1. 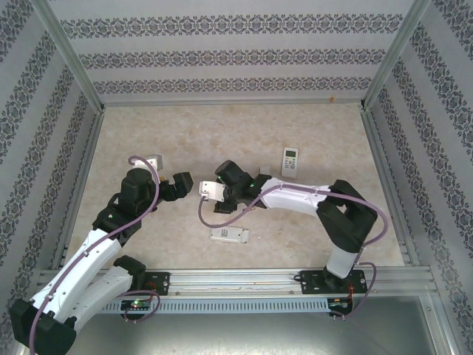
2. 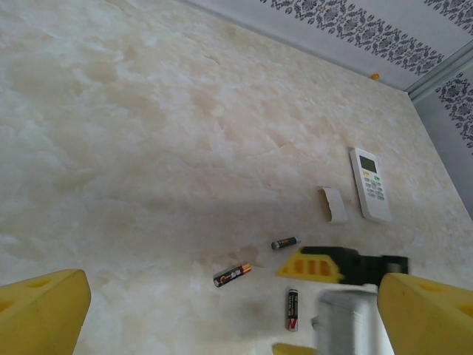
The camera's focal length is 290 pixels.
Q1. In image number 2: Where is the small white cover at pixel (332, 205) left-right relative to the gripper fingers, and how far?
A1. Right: 14.5 cm.

